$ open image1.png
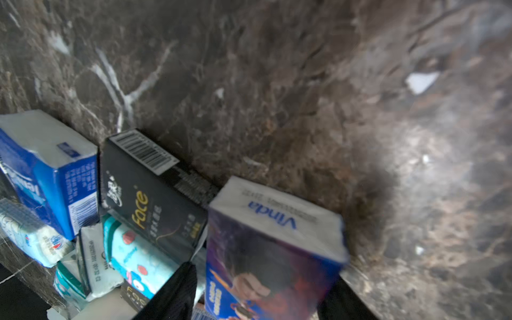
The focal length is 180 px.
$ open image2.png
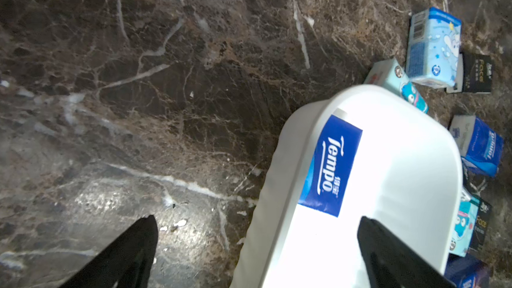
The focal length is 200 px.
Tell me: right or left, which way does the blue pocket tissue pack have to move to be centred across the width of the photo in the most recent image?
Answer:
left
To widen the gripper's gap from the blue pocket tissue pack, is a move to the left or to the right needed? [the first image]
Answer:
right
